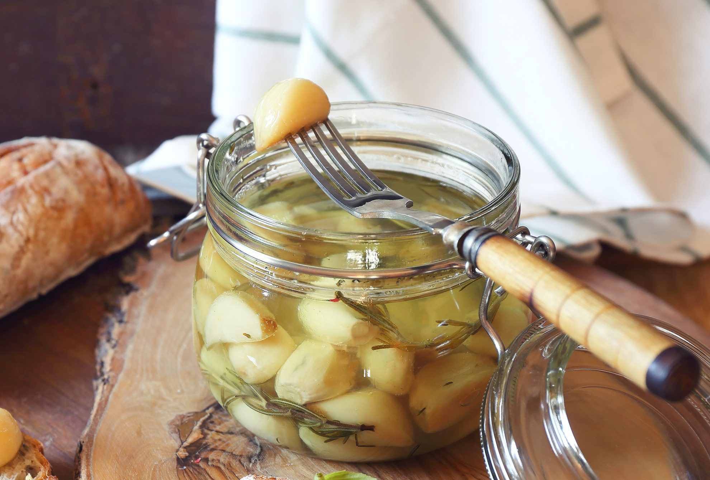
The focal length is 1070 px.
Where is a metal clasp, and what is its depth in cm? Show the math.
Location: (200, 203)
Edges: (172, 257), (238, 115)
Span in pixels = √((238 − 172)² + (257 − 115)²) = 157 px
Real span ≈ 5.6 cm
Distance from the camera = focal length × real span ÷ span in pixels = 1070 × 5.6 ÷ 157 = 38.2 cm
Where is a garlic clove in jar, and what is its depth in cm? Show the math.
Location: (349, 448)
Edges: (301, 438), (406, 455)
Span in pixels = √((406 − 301)² + (455 − 438)²) = 106 px
Real span ≈ 3.2 cm
Distance from the camera = focal length × real span ÷ span in pixels = 1070 × 3.2 ÷ 106 = 32.3 cm
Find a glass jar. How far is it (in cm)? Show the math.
Location: (352, 290)
Edges: (292, 448), (420, 108)
Span in pixels = √((420 − 292)² + (448 − 108)²) = 363 px
Real span ≈ 10.7 cm
Distance from the camera = focal length × real span ÷ span in pixels = 1070 × 10.7 ÷ 363 = 31.5 cm
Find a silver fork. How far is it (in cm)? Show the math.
Location: (510, 269)
Edges: (285, 138), (694, 382)
Span in pixels = √((694 − 285)² + (382 − 138)²) = 476 px
Real span ≈ 11.9 cm
Distance from the camera = focal length × real span ÷ span in pixels = 1070 × 11.9 ÷ 476 = 26.8 cm
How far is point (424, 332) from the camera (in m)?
0.305
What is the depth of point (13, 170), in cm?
43.0
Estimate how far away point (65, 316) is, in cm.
42.9
